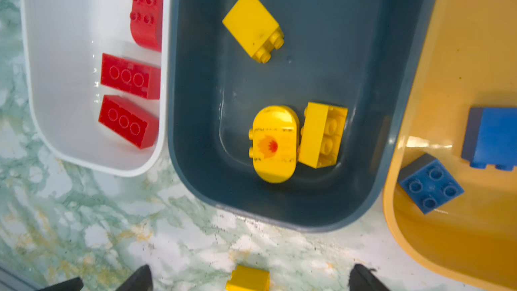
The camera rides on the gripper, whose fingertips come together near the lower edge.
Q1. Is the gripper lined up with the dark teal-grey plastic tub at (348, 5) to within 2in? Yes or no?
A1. No

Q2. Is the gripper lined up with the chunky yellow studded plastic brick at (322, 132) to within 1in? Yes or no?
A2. No

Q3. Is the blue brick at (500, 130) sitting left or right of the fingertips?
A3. Right

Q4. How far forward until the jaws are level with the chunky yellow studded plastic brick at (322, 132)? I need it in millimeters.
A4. 102mm

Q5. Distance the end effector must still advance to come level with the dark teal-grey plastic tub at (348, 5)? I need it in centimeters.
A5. 15.6cm

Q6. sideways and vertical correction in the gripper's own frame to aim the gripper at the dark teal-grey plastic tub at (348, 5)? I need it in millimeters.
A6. 86mm to the right and 105mm up

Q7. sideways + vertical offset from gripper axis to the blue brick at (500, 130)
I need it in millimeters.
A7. 181mm to the right and 28mm up

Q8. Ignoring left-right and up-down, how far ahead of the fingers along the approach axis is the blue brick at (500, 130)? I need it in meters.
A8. 0.085m

